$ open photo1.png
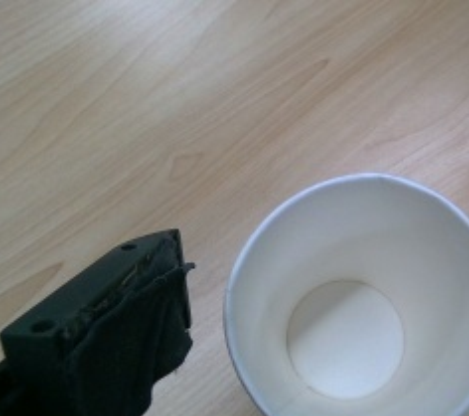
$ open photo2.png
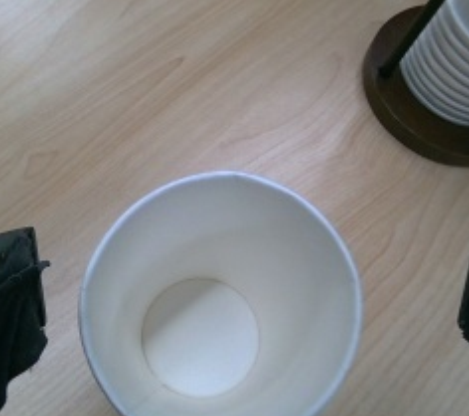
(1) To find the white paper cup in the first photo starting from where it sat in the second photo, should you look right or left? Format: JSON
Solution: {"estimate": "right"}
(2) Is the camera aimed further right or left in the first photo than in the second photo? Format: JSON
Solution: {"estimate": "left"}
